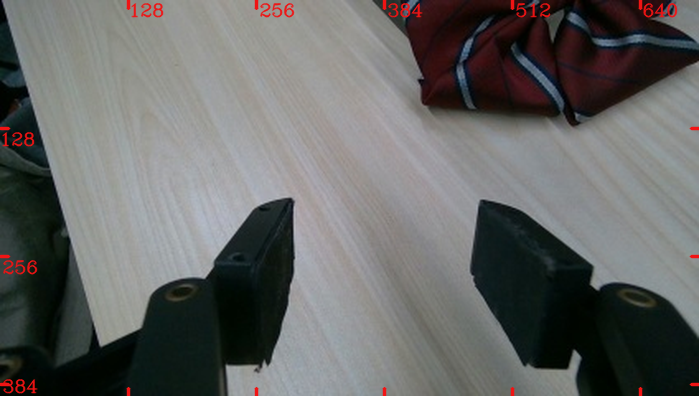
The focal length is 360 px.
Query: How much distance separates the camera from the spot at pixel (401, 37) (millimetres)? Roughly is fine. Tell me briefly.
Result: Around 211 millimetres.
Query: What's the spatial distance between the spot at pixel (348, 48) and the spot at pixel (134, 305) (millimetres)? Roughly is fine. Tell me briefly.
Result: It's about 187 millimetres.
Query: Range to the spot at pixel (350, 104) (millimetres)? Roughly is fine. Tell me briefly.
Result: 203 millimetres from the camera.
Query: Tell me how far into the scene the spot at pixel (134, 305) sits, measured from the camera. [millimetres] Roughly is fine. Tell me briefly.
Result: Depth: 187 millimetres.
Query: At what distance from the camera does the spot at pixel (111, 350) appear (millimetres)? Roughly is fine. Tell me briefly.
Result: Depth: 64 millimetres.
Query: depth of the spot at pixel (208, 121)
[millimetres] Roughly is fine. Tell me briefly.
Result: About 216 millimetres from the camera.
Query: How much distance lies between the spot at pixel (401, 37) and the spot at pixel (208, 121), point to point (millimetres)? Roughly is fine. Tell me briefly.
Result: ~126 millimetres
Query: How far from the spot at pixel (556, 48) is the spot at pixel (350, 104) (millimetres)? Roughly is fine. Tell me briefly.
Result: Roughly 105 millimetres.
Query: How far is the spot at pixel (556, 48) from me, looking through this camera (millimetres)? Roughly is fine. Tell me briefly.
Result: Roughly 168 millimetres.
